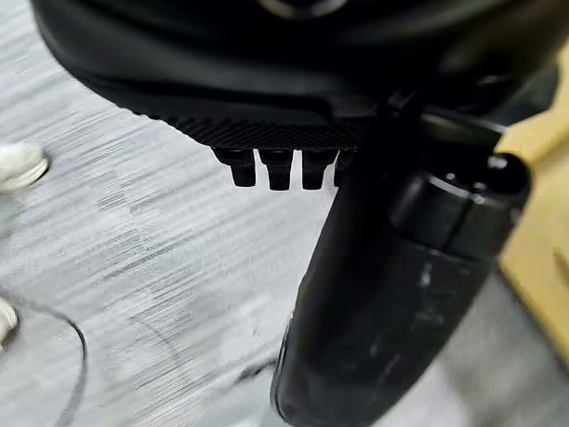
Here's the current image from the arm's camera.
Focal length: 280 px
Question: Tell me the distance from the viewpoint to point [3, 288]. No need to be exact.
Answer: Approx. 24 inches

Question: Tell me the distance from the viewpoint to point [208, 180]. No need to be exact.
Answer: Approx. 28 inches

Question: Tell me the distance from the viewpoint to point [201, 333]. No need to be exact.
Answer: Approx. 22 inches

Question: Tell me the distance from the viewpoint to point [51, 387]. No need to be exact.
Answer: Approx. 21 inches

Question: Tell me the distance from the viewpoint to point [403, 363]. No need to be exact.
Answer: Approx. 2 inches

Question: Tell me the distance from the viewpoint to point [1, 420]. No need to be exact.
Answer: Approx. 20 inches

